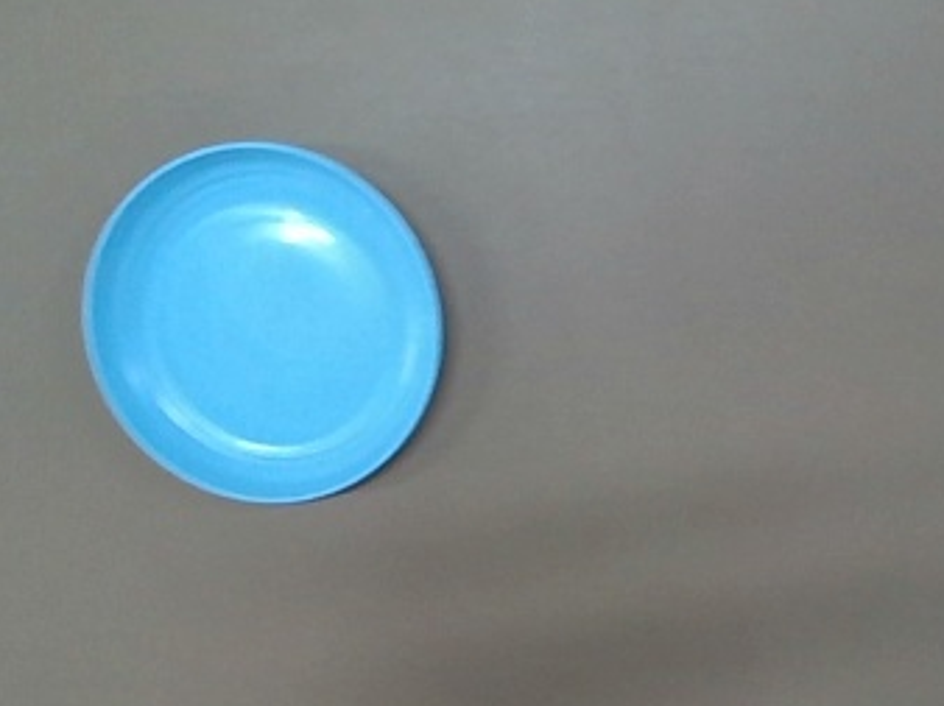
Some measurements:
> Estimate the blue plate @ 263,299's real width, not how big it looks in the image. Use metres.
0.199
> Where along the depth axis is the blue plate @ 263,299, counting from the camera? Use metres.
0.609
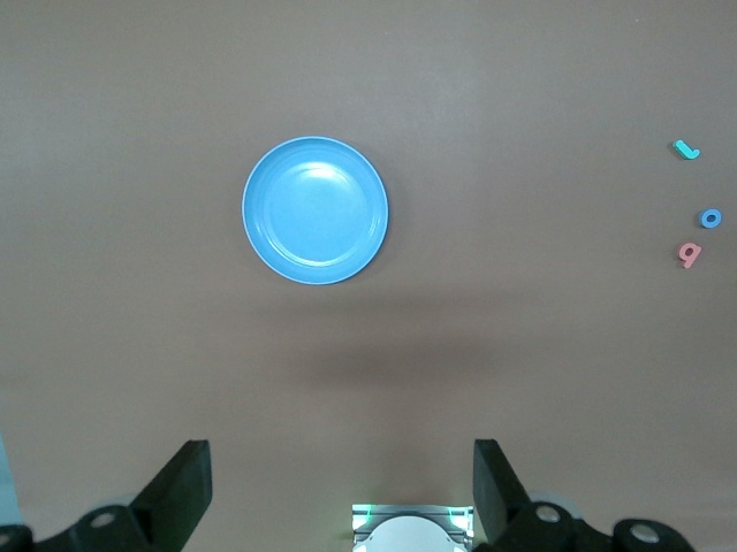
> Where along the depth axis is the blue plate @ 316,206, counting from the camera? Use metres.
0.614
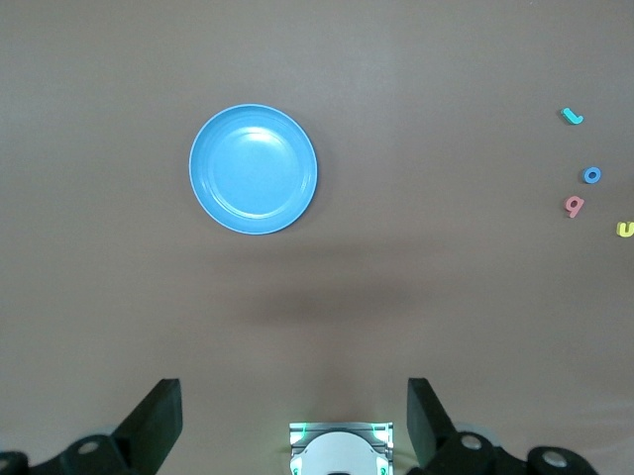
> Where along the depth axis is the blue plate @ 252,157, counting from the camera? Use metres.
0.600
